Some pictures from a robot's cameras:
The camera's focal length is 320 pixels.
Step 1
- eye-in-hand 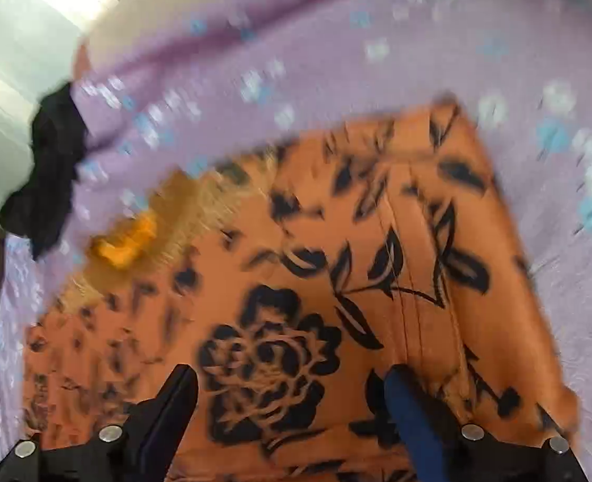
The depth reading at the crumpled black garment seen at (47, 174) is 401 millimeters.
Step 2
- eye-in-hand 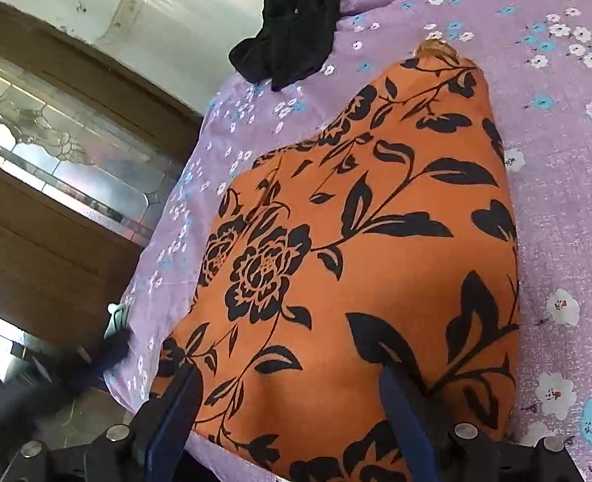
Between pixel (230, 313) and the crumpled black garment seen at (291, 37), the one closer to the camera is pixel (230, 313).
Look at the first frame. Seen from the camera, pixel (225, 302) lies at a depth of 166 millimeters.
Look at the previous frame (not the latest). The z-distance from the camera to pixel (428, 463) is 66 millimeters.
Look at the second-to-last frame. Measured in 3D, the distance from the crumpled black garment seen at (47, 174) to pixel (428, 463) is 573 millimeters.
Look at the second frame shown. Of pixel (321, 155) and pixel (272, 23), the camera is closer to pixel (321, 155).
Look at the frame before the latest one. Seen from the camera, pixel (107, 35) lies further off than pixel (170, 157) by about 47 millimeters.
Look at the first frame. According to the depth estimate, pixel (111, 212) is 309 millimeters from the camera.
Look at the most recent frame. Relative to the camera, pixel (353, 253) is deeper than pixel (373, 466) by 46 millimeters.
